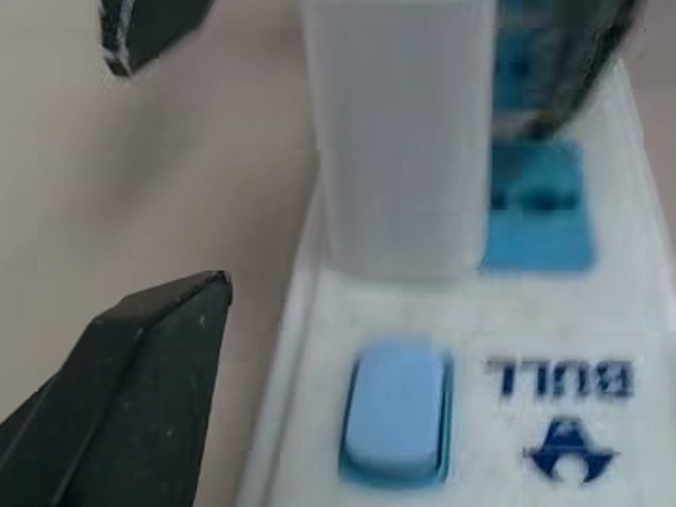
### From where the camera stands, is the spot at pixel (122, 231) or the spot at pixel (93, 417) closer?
spot at pixel (93, 417)

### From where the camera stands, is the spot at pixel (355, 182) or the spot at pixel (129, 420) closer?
spot at pixel (129, 420)

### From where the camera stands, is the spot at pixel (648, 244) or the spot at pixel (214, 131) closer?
spot at pixel (648, 244)

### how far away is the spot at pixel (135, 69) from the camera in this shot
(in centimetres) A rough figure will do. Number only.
14

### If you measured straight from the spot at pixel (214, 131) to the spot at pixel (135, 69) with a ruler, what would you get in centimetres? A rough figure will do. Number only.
6

